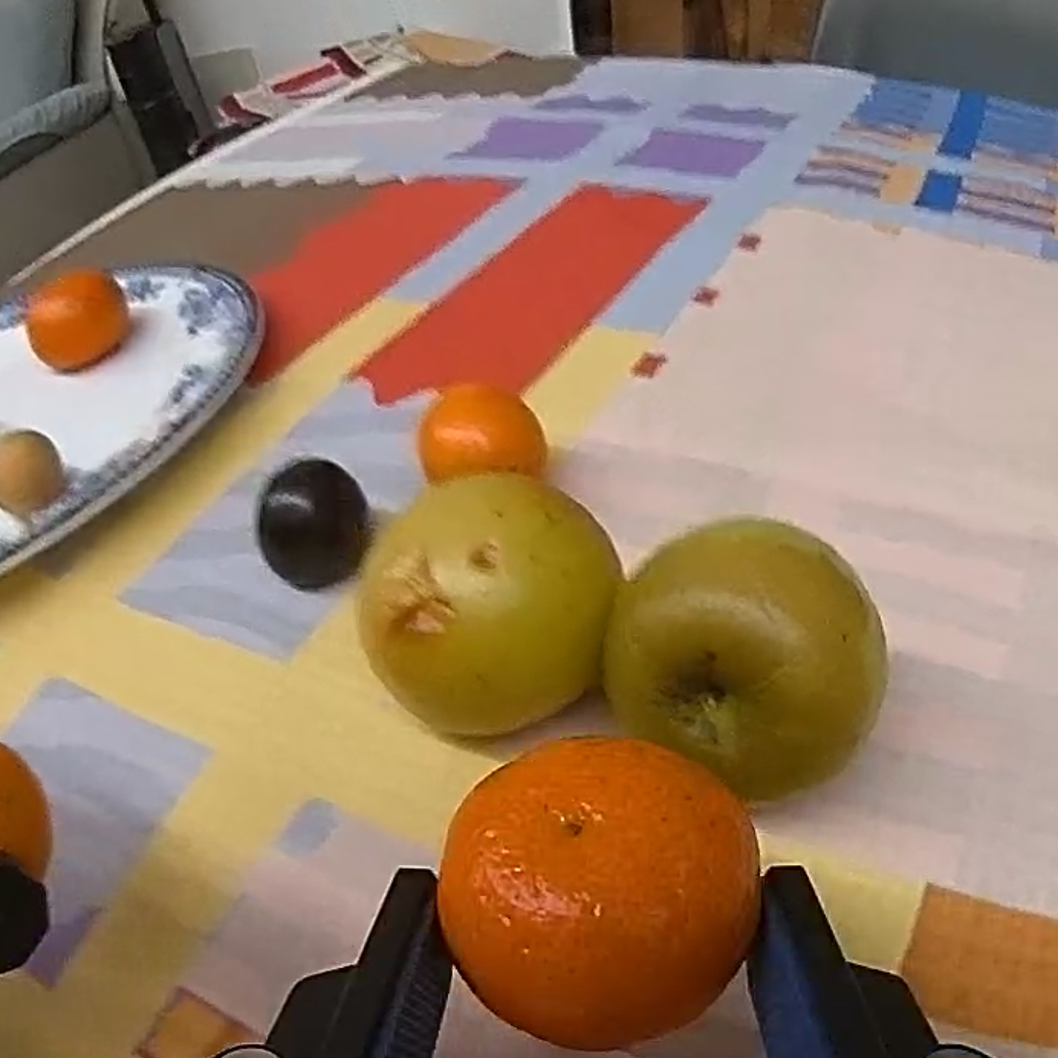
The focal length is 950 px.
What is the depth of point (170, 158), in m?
1.675
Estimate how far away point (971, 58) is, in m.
0.512
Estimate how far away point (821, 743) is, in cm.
14.7
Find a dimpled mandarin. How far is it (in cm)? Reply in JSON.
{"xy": [601, 911], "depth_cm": 9.8}
